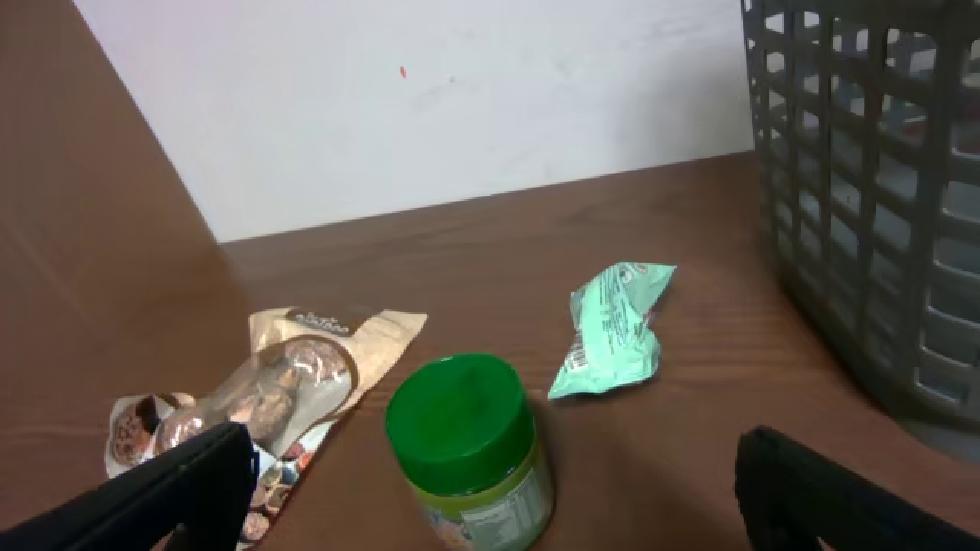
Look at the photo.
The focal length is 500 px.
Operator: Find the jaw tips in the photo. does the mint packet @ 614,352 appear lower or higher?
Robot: Higher
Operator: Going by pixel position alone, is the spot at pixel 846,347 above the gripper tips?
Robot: Yes
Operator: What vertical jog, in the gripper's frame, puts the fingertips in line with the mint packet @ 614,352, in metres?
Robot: Down: 0.097m
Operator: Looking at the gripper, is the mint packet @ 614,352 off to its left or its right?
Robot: Right
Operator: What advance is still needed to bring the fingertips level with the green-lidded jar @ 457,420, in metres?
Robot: 0.100m
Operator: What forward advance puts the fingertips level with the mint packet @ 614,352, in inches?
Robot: 6.8in
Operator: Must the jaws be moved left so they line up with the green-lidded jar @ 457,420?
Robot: Yes
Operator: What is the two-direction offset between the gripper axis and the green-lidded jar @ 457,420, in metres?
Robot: Left: 0.015m, down: 0.083m
